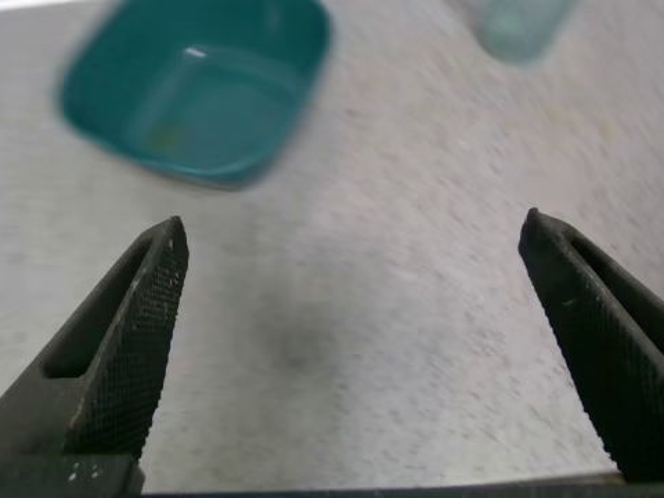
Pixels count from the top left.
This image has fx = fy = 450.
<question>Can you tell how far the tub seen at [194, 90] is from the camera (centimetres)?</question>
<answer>46 centimetres.</answer>
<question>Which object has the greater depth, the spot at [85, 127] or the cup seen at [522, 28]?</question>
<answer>The cup seen at [522, 28].</answer>
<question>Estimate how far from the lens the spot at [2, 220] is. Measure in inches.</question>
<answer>16 inches.</answer>
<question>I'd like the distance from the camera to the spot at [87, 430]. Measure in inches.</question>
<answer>3 inches.</answer>
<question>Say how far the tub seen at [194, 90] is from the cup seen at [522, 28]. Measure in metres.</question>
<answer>0.34 metres.</answer>
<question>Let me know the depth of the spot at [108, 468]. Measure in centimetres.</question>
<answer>6 centimetres.</answer>
